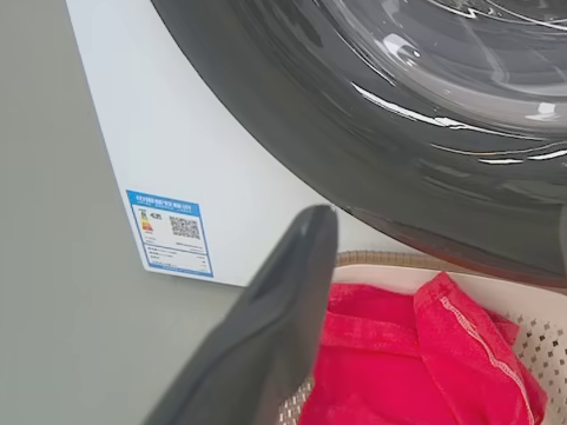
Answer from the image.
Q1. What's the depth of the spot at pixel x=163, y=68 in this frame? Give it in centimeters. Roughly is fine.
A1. roughly 47cm

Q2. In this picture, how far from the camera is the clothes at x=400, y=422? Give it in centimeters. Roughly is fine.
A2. roughly 46cm

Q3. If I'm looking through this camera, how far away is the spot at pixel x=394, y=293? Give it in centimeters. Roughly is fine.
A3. roughly 50cm

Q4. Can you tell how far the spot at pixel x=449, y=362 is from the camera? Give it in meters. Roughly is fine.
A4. roughly 0.45m

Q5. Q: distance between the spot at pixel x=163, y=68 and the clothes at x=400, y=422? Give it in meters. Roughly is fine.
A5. roughly 0.32m

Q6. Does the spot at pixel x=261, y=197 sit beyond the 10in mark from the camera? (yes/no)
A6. yes

